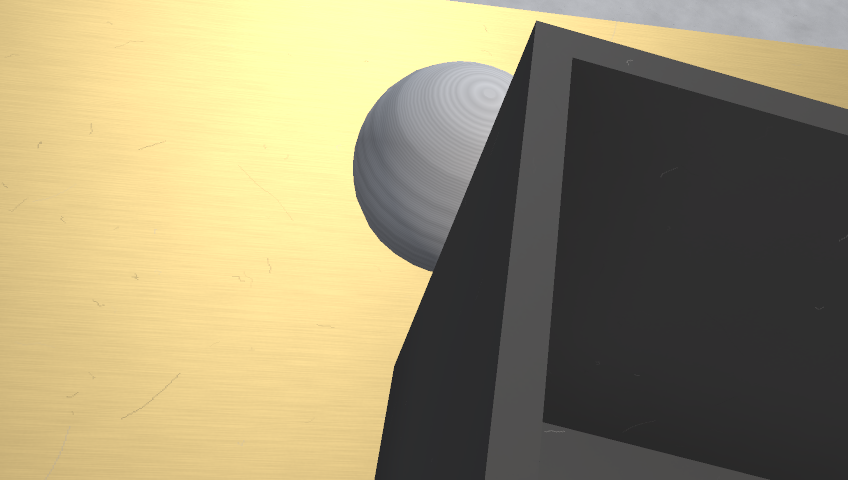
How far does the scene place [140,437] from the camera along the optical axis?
1.061 ft

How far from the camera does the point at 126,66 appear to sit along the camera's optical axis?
0.398 m

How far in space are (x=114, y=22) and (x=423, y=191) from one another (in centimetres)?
12.7

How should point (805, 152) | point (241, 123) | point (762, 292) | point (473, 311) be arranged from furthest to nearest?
point (241, 123) → point (762, 292) → point (805, 152) → point (473, 311)

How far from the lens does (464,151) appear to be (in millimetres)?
337

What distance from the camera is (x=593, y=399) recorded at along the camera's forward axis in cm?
34.1

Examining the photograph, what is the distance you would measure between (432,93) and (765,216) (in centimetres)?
9.6

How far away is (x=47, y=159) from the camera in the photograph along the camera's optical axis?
0.369 m

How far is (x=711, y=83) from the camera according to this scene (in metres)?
0.266

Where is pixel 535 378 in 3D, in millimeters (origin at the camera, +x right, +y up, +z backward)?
(17, -21, -210)

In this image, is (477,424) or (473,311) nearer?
(477,424)

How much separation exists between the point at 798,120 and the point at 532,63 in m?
0.054

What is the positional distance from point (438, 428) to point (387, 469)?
2.47 inches

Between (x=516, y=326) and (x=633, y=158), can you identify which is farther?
(x=633, y=158)

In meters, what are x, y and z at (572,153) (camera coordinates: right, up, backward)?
(0.030, 0.018, -0.279)

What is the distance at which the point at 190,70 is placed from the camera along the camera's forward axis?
40.4cm

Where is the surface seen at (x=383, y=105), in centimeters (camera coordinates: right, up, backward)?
(-1.0, 3.5, -35.2)

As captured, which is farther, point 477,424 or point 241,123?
point 241,123

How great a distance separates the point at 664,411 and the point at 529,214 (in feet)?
0.413

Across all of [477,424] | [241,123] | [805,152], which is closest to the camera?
[477,424]

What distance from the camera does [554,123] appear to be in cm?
24.8

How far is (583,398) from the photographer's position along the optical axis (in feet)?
1.119

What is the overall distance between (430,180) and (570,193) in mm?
58
